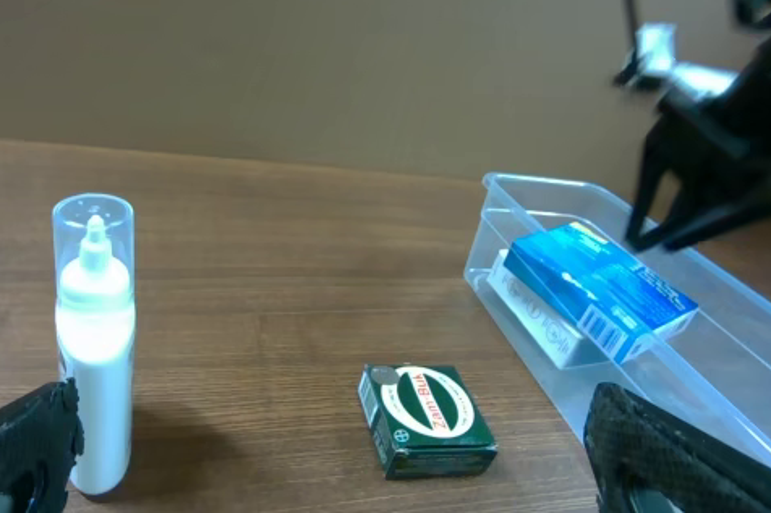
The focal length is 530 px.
To reach where the bottle sits, must the green box at pixel x=430, y=432 move closer to the camera or farther from the camera?

Closer.

To put the blue box at pixel x=606, y=293 where the container at pixel x=747, y=376 is, should it go right or left in the photo?

Right.

Looking at the picture, is the bottle to the right or to the left of the fingertips?

Left.

relative to the bottle, is the green box at pixel x=430, y=432 left or right in the picture?

Right.

